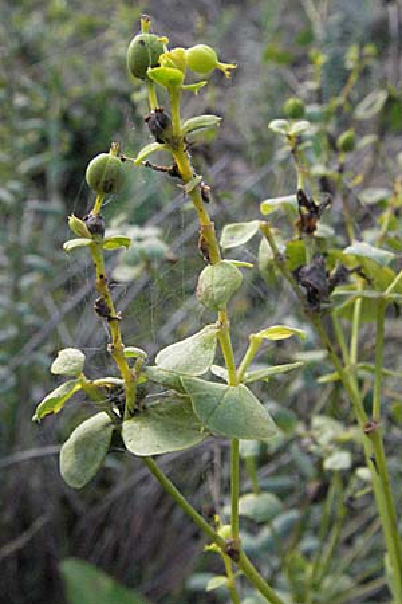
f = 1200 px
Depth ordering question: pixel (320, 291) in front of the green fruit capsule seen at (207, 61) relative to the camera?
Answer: No.
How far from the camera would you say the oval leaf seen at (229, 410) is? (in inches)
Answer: Along the camera's viewing axis, the oval leaf seen at (229, 410) is 5 inches out.
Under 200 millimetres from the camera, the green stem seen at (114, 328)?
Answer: Yes.
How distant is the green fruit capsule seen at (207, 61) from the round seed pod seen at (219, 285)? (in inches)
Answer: Taking depth into account, the round seed pod seen at (219, 285) and the green fruit capsule seen at (207, 61) are 1 inch apart.
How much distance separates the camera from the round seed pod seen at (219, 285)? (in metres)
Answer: The range from the camera to the round seed pod seen at (219, 285) is 0.14 metres.
